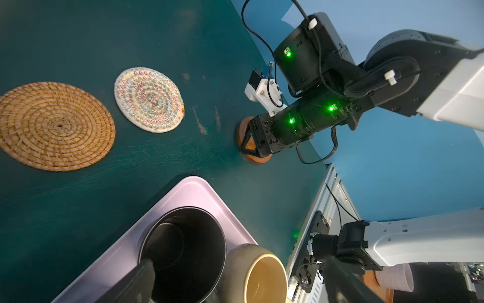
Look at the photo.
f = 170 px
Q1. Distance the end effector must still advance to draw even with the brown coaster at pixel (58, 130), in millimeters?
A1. 140 mm

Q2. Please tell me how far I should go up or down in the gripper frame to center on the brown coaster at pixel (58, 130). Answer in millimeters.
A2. 34 mm up

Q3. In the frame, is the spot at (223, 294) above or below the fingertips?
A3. below

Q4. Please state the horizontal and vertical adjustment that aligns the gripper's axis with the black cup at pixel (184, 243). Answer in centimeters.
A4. 7.9 cm left; 11.9 cm down

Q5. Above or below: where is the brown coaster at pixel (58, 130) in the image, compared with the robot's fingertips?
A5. above

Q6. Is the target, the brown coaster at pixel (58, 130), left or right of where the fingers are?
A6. left

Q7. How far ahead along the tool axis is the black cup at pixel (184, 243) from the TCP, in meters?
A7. 0.118 m

